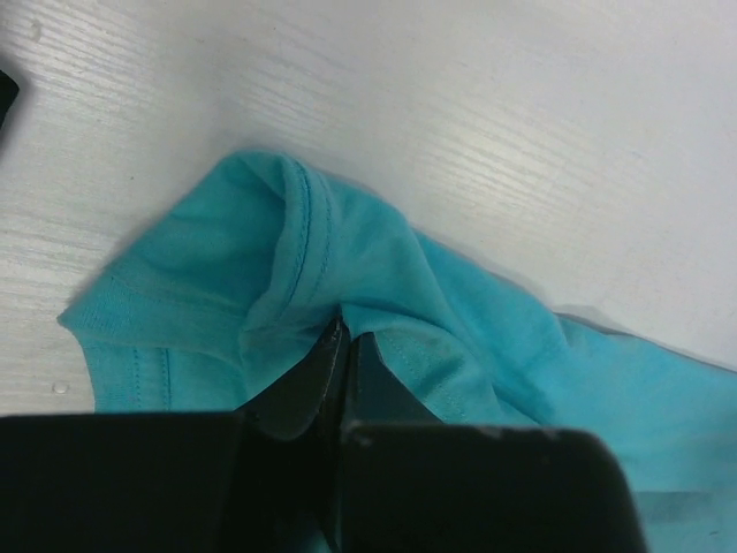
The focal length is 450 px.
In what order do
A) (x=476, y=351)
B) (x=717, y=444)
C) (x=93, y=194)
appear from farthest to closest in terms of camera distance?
(x=717, y=444) > (x=476, y=351) > (x=93, y=194)

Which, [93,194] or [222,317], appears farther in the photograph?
[222,317]

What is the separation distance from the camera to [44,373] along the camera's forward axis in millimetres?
135

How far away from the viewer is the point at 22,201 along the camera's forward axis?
11.5 cm

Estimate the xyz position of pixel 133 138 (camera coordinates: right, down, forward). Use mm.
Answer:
(-61, -37, 117)

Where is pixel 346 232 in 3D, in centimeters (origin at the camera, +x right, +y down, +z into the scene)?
(-0.6, -1.5, 13.7)

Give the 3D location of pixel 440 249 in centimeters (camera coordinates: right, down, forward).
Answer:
(2.6, -1.1, 15.8)

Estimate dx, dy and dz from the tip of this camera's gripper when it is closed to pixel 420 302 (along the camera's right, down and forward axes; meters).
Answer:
(0.024, -0.010, 0.007)

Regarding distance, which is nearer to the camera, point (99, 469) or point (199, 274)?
point (99, 469)

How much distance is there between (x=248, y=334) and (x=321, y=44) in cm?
8.9

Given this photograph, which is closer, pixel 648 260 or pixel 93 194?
pixel 93 194

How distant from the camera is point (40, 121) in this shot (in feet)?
0.357

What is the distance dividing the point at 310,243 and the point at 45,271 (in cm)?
7.3

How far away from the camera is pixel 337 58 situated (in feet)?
0.407

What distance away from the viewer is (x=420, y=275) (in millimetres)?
152

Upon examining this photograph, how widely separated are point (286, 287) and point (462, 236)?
0.217ft

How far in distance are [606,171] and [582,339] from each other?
73mm

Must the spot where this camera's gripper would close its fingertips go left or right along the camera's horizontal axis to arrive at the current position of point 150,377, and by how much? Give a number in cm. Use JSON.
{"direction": "left", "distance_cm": 6.5}

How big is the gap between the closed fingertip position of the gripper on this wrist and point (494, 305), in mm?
61

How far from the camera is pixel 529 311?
0.592ft

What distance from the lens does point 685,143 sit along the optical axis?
17.7 cm

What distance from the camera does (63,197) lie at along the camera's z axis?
117 millimetres

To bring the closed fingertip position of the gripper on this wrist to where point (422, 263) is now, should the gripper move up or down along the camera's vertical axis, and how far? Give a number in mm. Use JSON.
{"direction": "up", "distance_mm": 23}

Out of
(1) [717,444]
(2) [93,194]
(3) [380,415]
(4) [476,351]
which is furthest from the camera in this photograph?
(1) [717,444]

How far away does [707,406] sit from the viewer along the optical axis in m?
0.261

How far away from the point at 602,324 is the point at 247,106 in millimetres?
178
